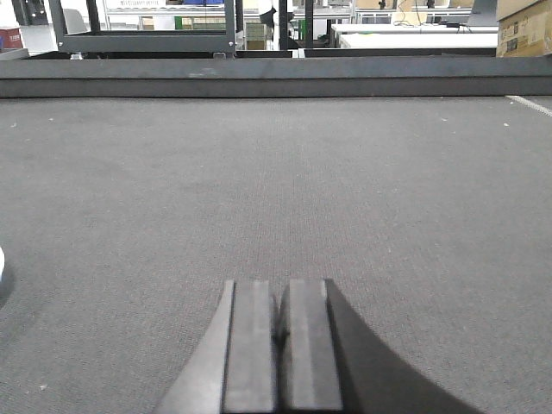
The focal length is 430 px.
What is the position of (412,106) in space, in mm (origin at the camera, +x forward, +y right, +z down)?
(829, 266, -167)

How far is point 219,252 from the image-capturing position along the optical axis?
0.40 metres

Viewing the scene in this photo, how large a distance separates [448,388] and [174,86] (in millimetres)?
835

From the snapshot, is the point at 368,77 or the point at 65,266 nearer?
the point at 65,266

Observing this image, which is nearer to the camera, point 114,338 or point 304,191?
point 114,338

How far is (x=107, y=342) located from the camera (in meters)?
0.29

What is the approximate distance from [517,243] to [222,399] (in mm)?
392

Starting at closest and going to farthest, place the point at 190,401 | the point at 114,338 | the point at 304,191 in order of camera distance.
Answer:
1. the point at 190,401
2. the point at 114,338
3. the point at 304,191

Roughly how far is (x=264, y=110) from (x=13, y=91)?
1.944ft

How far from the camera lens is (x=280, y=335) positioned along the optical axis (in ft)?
0.30

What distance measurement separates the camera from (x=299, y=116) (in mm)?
783

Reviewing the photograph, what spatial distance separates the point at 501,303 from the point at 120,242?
0.33 m

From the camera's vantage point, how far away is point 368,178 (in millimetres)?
529

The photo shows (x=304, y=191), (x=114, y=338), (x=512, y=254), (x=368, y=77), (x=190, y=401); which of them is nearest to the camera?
(x=190, y=401)

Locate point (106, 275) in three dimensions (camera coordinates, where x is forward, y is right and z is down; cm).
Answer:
(35.9, -14.1, 7.0)

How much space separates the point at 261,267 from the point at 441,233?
173 millimetres

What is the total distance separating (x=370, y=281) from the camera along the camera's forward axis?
1.151 feet

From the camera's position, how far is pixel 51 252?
40.1 cm

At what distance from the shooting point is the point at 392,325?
0.31 m

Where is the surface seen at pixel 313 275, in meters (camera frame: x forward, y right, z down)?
(0.391, 0.035, 0.076)

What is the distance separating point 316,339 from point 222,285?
0.917ft

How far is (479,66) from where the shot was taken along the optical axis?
884 mm

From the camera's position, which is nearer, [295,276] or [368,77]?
[295,276]
